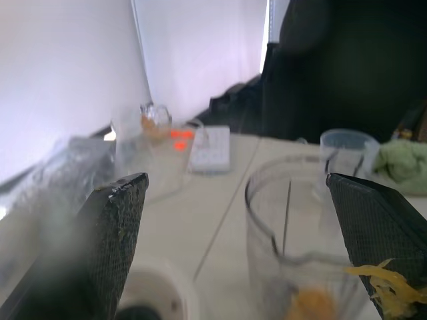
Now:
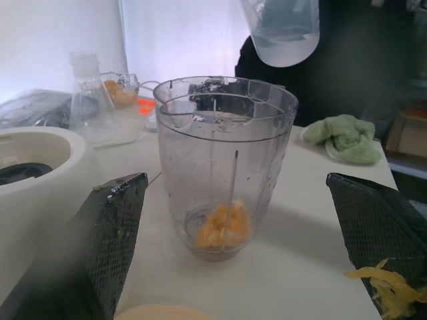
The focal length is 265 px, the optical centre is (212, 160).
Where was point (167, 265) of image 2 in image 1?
out of view
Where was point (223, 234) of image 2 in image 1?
out of view
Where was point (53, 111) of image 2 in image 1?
[96, 165]
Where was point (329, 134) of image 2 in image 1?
[383, 163]
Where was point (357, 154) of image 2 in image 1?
[419, 185]
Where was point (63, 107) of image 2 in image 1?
[105, 159]
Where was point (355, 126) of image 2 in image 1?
[413, 153]
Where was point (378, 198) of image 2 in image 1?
on the gripper
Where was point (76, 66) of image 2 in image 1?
[118, 124]
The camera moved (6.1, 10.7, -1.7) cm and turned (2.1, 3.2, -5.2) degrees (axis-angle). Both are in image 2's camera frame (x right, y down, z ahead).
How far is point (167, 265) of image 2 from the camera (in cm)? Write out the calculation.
Same point in image 1: out of view, so can't triangulate
Depth ≈ 28.6 cm
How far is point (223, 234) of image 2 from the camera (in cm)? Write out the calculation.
Same point in image 1: out of view, so can't triangulate
Depth ≈ 26.2 cm
